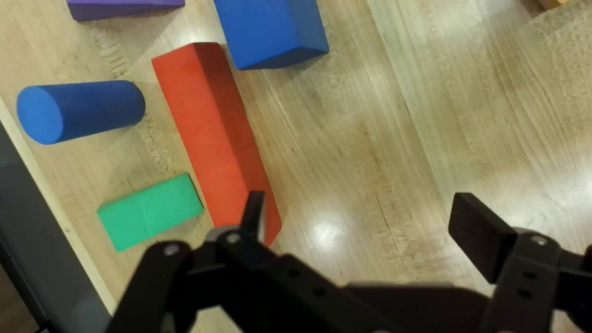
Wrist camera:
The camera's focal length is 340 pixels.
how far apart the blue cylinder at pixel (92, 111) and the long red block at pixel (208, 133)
8.2 centimeters
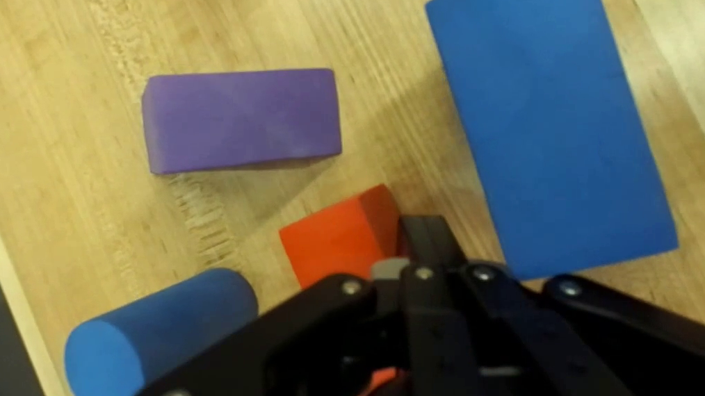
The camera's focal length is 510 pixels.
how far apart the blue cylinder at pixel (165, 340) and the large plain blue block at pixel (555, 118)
15.1 centimeters
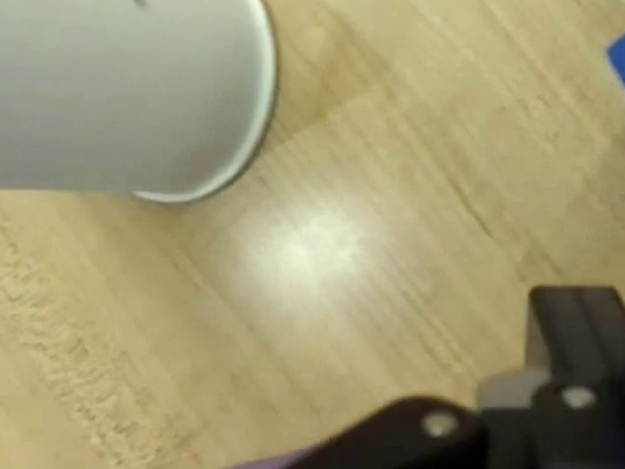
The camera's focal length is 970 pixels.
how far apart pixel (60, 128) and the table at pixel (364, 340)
9.5 centimeters
